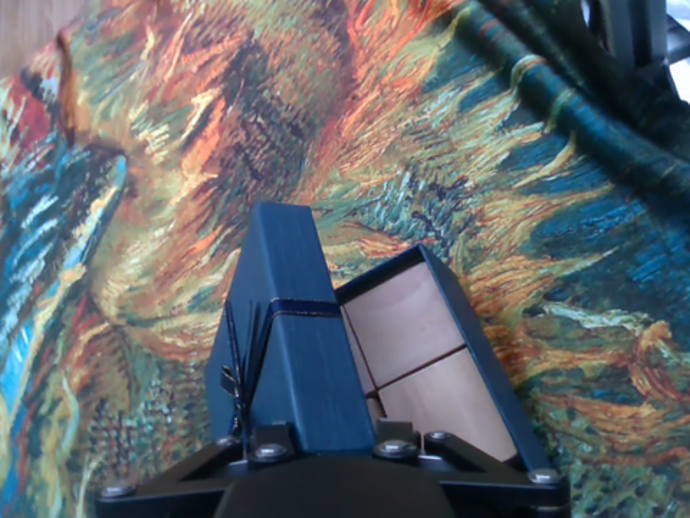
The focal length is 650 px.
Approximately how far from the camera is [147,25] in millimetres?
623

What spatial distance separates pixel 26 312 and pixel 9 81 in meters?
0.261

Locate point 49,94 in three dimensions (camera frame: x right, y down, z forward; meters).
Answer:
(-0.299, -0.167, 0.660)

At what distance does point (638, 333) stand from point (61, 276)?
0.478 metres

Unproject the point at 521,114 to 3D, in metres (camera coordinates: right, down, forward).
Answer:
(0.120, -0.098, 0.443)

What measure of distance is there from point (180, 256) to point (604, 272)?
32.6cm

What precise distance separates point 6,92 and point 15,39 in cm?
186.5

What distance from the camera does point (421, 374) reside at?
36.4 cm

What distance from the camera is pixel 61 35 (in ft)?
2.179

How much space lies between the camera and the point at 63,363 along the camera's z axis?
56.2 cm

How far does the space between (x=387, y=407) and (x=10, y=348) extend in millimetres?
397

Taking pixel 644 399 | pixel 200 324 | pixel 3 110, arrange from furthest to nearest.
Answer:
pixel 3 110 > pixel 200 324 > pixel 644 399

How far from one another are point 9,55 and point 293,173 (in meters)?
2.171

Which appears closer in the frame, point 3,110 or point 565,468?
point 565,468

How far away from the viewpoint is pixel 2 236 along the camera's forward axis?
639 millimetres

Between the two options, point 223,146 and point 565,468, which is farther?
point 223,146

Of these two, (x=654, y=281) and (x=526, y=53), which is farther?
(x=526, y=53)

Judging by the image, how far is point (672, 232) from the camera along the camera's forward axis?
15.04 inches

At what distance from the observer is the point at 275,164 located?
52.0cm

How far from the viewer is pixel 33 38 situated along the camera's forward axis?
2.223m

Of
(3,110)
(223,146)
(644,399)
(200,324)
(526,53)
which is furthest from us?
(3,110)

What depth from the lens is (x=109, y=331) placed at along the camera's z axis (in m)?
0.549

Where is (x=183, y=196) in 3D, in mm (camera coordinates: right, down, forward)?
(-138, -53, 554)
